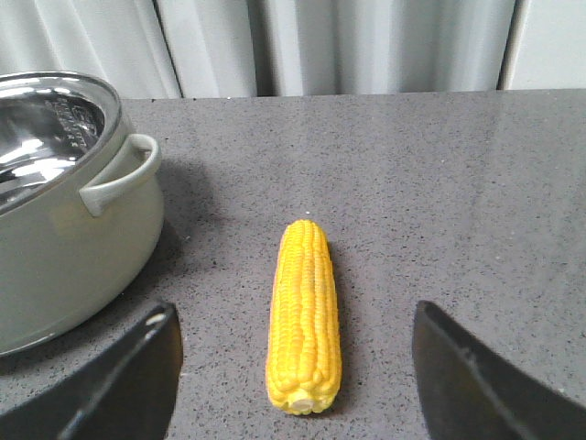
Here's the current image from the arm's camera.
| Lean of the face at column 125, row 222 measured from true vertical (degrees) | 5 |
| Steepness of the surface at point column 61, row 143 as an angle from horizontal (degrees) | 81 |
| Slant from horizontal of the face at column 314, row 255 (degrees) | 25 |
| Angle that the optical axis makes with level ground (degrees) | 42 |
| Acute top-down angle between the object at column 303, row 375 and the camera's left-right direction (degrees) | 87 |
